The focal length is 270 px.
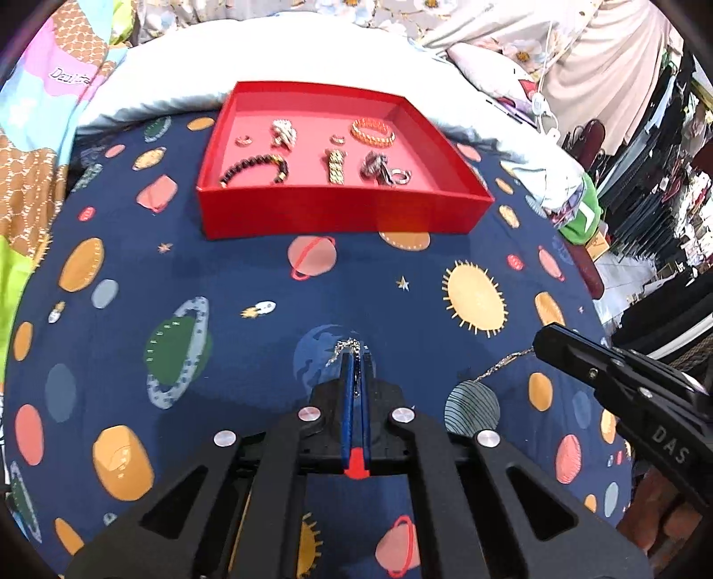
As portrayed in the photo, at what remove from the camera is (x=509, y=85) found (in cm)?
65.8

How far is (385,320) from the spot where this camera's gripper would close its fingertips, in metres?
0.060

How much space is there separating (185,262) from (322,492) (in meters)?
0.174

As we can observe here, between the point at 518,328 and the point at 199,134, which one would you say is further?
the point at 199,134

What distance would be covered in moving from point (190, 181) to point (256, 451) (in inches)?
9.47

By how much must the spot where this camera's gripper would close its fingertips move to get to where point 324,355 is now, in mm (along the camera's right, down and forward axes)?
(-19, 5, 33)

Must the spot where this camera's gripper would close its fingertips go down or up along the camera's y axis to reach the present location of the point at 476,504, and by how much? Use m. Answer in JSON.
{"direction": "down", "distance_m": 0.022}

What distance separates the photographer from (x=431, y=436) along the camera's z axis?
6.7 centimetres

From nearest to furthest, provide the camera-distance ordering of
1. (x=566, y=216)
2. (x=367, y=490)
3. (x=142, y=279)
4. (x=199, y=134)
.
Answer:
(x=367, y=490)
(x=142, y=279)
(x=199, y=134)
(x=566, y=216)

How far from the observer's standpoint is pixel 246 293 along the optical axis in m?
0.170

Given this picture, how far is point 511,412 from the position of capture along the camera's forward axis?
0.564 feet

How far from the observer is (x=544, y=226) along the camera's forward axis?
1.120 ft

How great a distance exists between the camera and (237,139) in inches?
9.72

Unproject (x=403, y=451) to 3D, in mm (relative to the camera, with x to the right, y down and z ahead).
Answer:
(13, 46, 67)

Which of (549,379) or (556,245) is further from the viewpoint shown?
(556,245)

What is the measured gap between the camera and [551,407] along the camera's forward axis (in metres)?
0.182

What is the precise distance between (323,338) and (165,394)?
10.6cm

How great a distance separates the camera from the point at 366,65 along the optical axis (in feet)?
1.467

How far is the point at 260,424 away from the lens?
13.3cm

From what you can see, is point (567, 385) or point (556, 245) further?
point (556, 245)

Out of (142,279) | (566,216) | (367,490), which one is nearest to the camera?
(367,490)

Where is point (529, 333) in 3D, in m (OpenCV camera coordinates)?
(0.161, 0.041, 0.216)

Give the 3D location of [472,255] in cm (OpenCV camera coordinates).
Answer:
(11.0, -3.3, 24.5)

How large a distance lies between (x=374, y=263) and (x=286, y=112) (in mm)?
263

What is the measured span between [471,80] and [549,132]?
387 millimetres

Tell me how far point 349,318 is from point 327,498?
0.115 m

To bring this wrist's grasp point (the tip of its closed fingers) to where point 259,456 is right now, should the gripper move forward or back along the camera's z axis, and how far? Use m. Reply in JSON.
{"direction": "back", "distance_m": 0.068}
